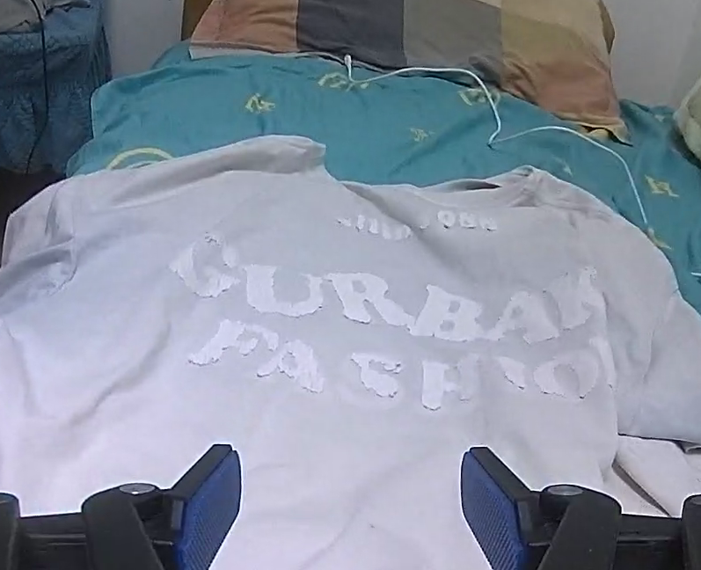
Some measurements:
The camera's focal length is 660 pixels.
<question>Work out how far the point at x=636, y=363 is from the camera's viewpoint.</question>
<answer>roughly 37.6 cm</answer>
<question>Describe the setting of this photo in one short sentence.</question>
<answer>It is a bedroom, with a bed covered in a teal sheet with yellow patterns.</answer>
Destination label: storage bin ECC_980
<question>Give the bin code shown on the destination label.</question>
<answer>ECC_980</answer>
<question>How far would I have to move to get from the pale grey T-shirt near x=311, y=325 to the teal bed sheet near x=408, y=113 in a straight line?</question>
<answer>roughly 46.9 cm</answer>
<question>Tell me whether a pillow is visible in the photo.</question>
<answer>Yes, there is one.</answer>
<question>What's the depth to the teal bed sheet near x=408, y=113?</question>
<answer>roughly 78.5 cm</answer>
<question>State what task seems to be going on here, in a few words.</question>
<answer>Handling or folding a shirt</answer>
